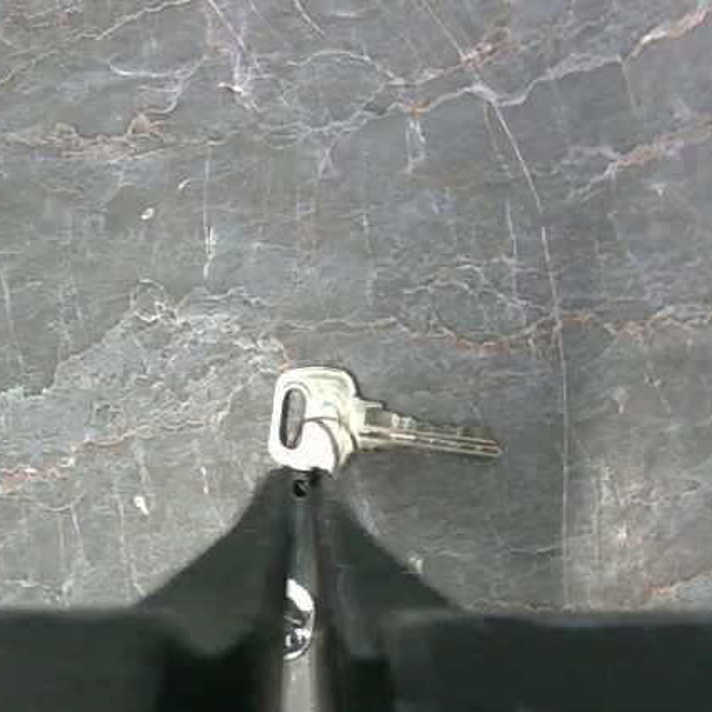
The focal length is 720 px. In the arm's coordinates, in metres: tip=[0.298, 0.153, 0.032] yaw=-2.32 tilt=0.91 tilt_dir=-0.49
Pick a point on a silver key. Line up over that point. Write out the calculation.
Silver key: pixel (332, 424)
Spot straight below the gripper: (330, 471)
Offset right in the picture ≈ 0.000 m
Offset up in the picture ≈ 0.011 m
Picture right, in the arm's axes = (cos(yaw), sin(yaw)) = (cos(-2.32), sin(-2.32)) = (-0.681, -0.732)
Picture up, in the arm's axes = (-sin(yaw), cos(yaw)) = (0.732, -0.681)
Move = offset right * picture right + offset up * picture up = 0.000 * (-0.681, -0.732) + 0.011 * (0.732, -0.681) = (0.008, -0.007) m
Target = tip + move = (0.298, 0.153) + (0.008, -0.007) = (0.306, 0.146) m
Distance to move = sqrt(0.008^2 + (-0.007)^2) = 0.011 m
Lined up before the move (within 0.02 m)? 0.011 < 0.02, so yes
